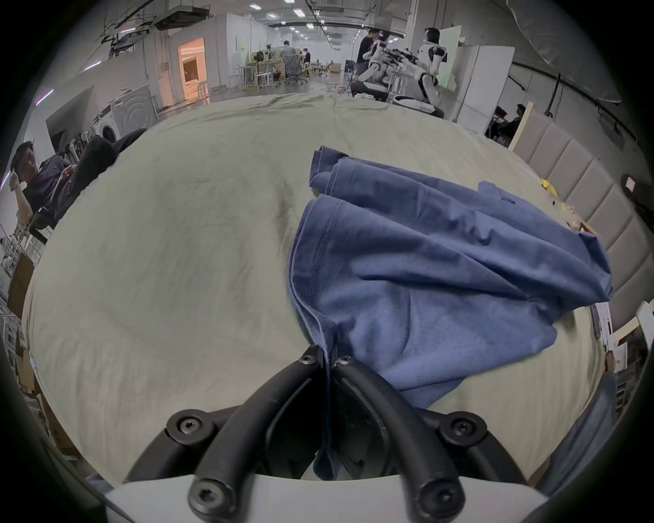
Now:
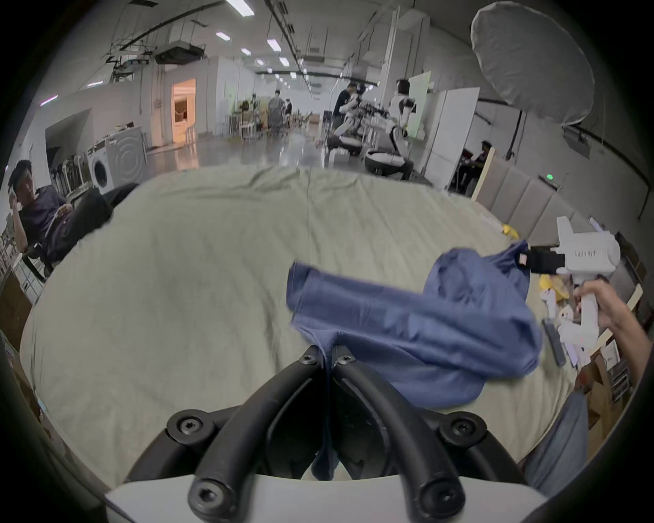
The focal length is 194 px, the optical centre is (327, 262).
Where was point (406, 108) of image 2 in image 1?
[436, 56]
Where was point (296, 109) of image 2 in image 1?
[315, 59]
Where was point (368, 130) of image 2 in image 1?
[394, 79]
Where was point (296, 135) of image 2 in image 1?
[316, 83]
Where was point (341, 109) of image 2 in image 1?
[365, 56]
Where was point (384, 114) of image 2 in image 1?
[413, 60]
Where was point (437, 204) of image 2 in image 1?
[476, 141]
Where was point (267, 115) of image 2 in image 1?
[284, 64]
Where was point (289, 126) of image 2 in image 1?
[308, 75]
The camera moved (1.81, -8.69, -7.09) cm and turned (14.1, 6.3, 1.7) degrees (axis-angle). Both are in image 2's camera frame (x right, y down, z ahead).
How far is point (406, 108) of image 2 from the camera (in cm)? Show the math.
In image 1: (436, 56)
Lens distortion: too large to triangulate
Depth by eye ≈ 187.9 cm
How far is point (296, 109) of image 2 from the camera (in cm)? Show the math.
In image 1: (315, 59)
Lens distortion: too large to triangulate
Depth by eye ≈ 488.9 cm
